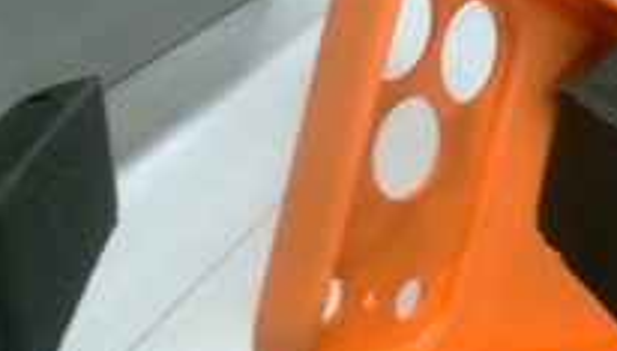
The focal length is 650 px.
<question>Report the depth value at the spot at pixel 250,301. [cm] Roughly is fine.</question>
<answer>20</answer>
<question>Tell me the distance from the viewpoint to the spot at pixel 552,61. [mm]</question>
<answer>131</answer>
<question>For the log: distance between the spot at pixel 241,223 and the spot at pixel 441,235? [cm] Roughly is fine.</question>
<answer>10</answer>
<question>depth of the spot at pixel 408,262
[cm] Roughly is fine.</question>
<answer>12</answer>
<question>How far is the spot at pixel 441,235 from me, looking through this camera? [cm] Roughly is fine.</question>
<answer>13</answer>
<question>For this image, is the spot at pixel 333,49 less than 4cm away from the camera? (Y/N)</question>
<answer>N</answer>
